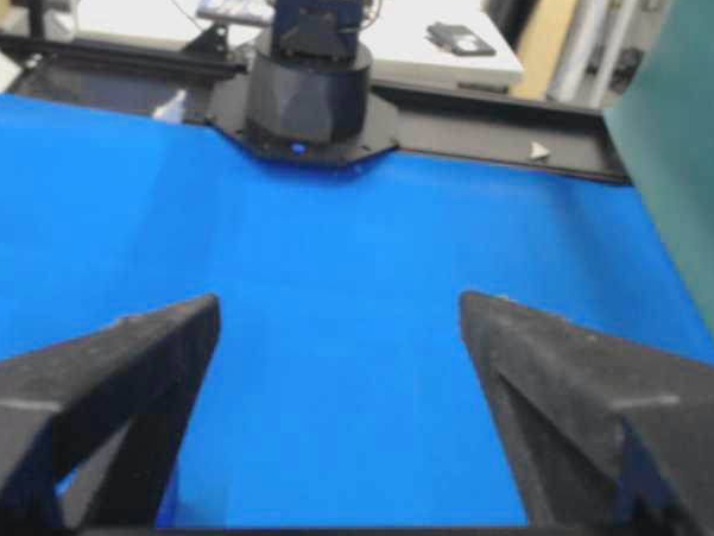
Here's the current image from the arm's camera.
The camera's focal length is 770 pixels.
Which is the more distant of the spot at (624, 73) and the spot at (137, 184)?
spot at (624, 73)
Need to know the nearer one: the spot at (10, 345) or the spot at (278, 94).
spot at (10, 345)
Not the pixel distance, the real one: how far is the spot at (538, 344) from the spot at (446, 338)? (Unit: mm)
480
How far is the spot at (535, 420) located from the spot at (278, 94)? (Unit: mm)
642
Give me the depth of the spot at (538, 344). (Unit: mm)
113
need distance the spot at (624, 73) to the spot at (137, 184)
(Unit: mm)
2268
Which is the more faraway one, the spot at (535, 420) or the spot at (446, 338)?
spot at (446, 338)
